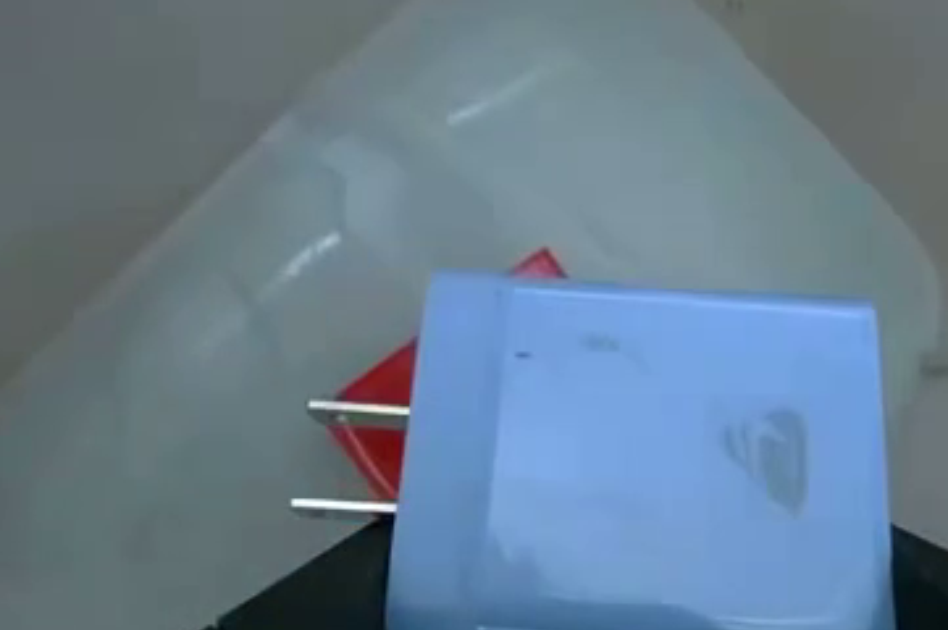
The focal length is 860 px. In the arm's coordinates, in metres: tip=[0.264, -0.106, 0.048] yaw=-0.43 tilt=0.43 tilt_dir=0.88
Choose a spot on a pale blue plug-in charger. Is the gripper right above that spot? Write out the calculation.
Pale blue plug-in charger: at (636, 473)
Going straight down, the gripper lands at: (622, 553)
Offset right in the image ~ -0.002 m
Offset up in the image ~ 0.010 m
Image right, in the arm's axes = (cos(yaw), sin(yaw)) = (cos(-0.43), sin(-0.43)) = (0.909, -0.417)
Image up, in the arm's axes = (-sin(yaw), cos(yaw)) = (0.417, 0.909)
Move = offset right * image right + offset up * image up = -0.002 * (0.909, -0.417) + 0.010 * (0.417, 0.909) = (0.002, 0.010) m
New position = tip + move = (0.264, -0.106) + (0.002, 0.010) = (0.266, -0.096) m
Distance to move = sqrt(0.002**2 + 0.010**2) = 0.010 m
Lined up (within 0.02 m)? 0.010 < 0.02, so yes
